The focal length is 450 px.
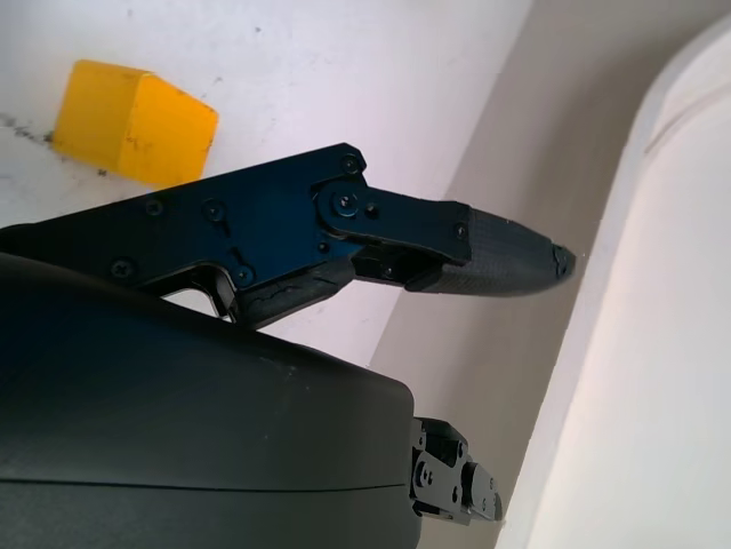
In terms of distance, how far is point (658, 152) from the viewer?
0.920 m

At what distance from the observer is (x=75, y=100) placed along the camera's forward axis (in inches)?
8.10

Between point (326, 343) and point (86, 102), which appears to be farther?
point (326, 343)

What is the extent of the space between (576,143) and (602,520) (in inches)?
27.03

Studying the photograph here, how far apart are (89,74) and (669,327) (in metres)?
0.864

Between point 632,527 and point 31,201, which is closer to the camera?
point 31,201

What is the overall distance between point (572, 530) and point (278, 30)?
29.57 inches

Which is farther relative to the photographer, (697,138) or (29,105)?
(697,138)

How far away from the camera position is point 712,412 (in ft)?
2.293

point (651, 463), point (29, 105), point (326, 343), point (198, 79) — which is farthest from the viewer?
point (651, 463)

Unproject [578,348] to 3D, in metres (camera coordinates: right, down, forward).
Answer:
(0.296, 0.106, 0.652)

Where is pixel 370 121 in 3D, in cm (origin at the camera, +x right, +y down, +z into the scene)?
(-0.5, -16.3, 47.6)

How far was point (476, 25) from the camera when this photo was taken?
65.5cm

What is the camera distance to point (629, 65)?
3.100ft

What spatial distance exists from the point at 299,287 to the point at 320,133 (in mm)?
342

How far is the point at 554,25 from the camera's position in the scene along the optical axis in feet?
3.058

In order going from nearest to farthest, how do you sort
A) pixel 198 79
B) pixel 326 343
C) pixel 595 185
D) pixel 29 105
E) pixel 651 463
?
pixel 29 105 < pixel 198 79 < pixel 326 343 < pixel 651 463 < pixel 595 185

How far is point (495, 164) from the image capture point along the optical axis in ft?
2.819

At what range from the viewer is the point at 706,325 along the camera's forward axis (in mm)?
752

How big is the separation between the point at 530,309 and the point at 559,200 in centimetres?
23.5

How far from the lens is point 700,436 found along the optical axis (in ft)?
2.262

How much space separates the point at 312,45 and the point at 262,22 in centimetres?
6.1

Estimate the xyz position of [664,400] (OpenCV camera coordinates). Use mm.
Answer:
(466, 202, 716)
